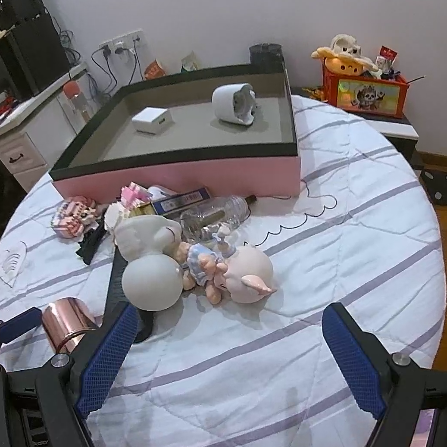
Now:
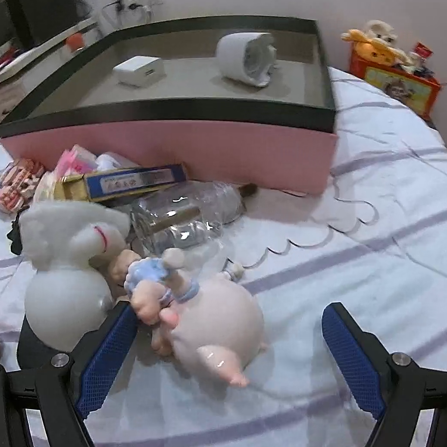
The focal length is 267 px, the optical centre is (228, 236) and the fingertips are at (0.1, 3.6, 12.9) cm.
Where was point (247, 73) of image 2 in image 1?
[237, 116]
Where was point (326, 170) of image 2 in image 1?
[299, 180]
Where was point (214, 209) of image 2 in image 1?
[232, 212]
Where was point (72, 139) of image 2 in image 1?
[125, 179]
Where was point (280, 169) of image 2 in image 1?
[269, 183]
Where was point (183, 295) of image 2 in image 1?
[229, 252]
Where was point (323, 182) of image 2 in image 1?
[298, 188]
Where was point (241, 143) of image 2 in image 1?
[242, 171]
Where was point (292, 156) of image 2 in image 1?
[275, 174]
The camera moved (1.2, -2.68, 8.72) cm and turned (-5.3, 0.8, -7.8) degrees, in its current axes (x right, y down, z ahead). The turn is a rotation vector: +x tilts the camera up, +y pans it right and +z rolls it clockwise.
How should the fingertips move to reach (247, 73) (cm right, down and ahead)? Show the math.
Same point in image 1: (237, 116)
Lens distortion: too large to triangulate
Depth by eye: about 21.7 cm
Right of the camera: about 1.8 cm
Down from the camera: about -15.3 cm
From the fingertips = (right, down, depth) - fingertips = (1.8, -15.3, 21.7) - (0.1, 3.6, 12.9) = (1.7, -18.9, 8.8) cm
Between the fingers? no
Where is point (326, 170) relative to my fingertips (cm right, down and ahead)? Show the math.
Same point in image 1: (299, 180)
Lens distortion: too large to triangulate
Depth by eye: about 14.1 cm
Right of the camera: about 5.6 cm
Down from the camera: about -3.7 cm
From the fingertips = (right, down, depth) - fingertips = (5.6, -3.7, 14.1) - (0.1, 3.6, 12.9) = (5.5, -7.3, 1.2) cm
Between the fingers? no
